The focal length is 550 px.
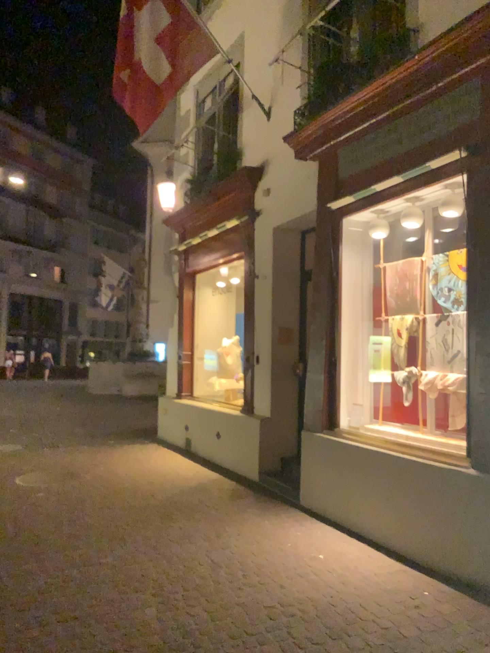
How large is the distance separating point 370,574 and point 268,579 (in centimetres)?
67

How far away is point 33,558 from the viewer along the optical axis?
391 cm

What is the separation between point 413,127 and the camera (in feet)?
14.0

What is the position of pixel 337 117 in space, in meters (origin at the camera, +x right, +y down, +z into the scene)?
(0.84, -1.83, 4.97)

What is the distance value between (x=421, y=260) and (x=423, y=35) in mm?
1766

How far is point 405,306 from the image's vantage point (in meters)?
4.62

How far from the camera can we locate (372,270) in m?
4.97

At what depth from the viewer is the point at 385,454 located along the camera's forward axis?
4125 mm

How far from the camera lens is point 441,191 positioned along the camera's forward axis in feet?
13.6

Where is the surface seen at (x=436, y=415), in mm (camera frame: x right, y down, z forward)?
(1497, 750, 4266)

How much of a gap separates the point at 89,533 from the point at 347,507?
2088mm

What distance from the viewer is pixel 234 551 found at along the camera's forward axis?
156 inches

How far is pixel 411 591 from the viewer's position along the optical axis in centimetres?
334

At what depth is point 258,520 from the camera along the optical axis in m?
4.59

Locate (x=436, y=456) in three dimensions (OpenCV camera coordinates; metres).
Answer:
(1.34, 0.96, 3.82)

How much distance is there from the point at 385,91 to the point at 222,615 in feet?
12.8

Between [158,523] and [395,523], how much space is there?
1.92m

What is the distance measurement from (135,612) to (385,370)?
2821mm
